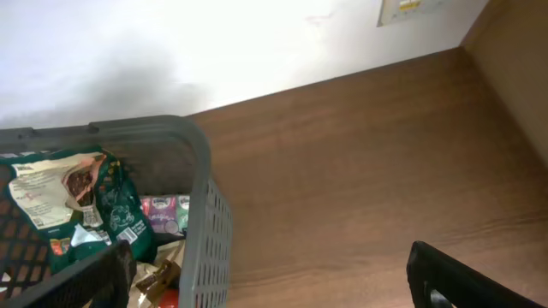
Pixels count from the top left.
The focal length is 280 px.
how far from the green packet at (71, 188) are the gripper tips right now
17.2 inches

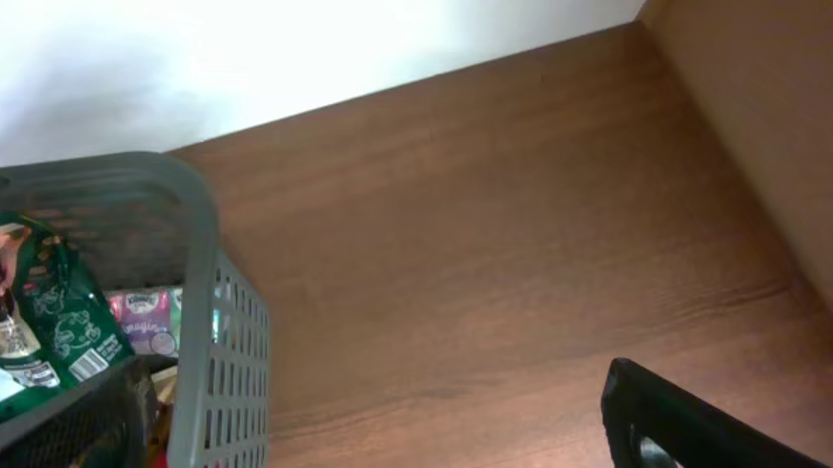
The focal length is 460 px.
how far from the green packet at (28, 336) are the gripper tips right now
15.8 inches

